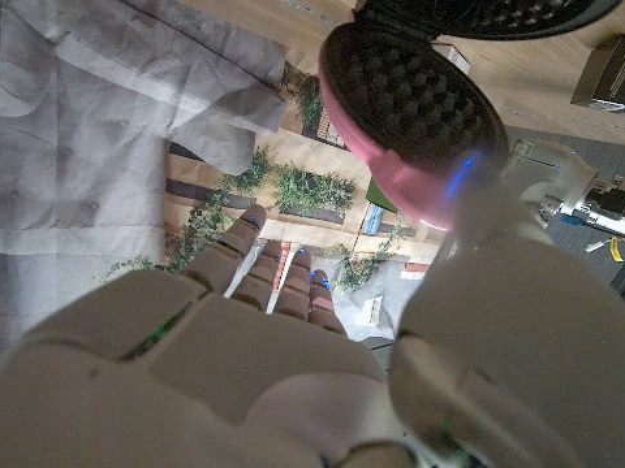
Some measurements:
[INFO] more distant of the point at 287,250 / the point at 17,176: the point at 287,250
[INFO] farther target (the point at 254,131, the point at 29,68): the point at 254,131
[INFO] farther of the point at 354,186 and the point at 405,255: the point at 405,255
